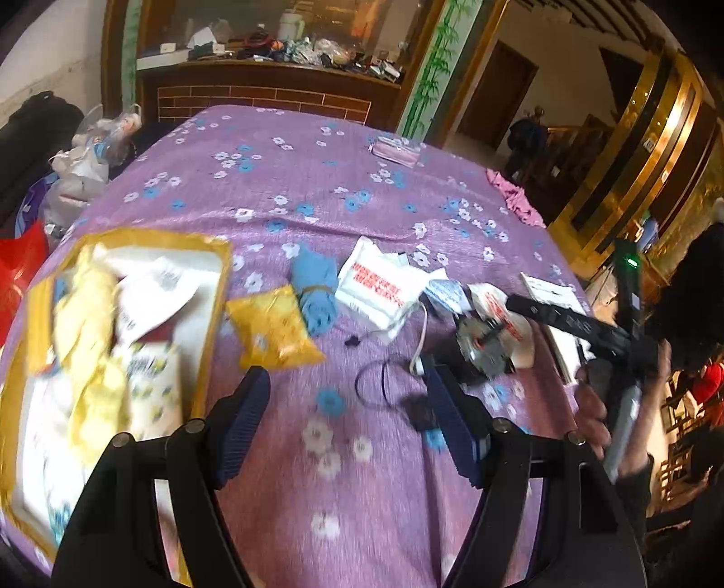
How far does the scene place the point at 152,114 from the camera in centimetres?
83.8

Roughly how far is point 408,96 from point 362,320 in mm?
1137

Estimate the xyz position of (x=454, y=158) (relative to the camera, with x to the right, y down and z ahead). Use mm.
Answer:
(281, -372, 638)

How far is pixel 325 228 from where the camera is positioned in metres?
0.30

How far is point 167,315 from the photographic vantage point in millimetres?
168

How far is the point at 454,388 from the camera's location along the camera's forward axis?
0.10 meters

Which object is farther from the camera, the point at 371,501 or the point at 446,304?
the point at 446,304

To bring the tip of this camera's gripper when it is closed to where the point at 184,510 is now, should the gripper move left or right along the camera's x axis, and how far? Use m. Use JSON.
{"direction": "left", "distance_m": 0.038}

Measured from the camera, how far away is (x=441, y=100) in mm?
1039

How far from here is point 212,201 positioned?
30.8 cm

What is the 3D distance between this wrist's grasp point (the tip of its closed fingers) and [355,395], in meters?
0.10

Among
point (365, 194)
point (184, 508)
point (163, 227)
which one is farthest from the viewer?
point (365, 194)

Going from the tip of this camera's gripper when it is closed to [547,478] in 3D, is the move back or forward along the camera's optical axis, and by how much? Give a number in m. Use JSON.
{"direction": "back", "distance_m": 0.072}

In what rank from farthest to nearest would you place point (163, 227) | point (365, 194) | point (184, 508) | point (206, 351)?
point (365, 194)
point (163, 227)
point (206, 351)
point (184, 508)

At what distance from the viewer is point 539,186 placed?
7.542 ft

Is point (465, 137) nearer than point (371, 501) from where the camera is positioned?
No

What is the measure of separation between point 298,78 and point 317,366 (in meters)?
1.11

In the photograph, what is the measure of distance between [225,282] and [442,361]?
185 mm

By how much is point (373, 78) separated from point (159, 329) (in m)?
1.19

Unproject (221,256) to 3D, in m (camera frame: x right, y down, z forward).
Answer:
(-0.111, -0.036, 0.224)

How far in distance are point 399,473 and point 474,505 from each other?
81mm

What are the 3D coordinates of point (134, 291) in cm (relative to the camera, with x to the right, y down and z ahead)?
(-16.3, -0.5, 16.6)

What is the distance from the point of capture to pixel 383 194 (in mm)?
405

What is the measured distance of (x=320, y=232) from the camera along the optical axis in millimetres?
311

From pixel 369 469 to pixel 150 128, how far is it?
139.0cm

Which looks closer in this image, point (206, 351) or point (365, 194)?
point (206, 351)

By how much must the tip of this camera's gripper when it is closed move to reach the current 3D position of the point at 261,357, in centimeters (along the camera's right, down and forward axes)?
(-6.3, 0.8, 6.2)
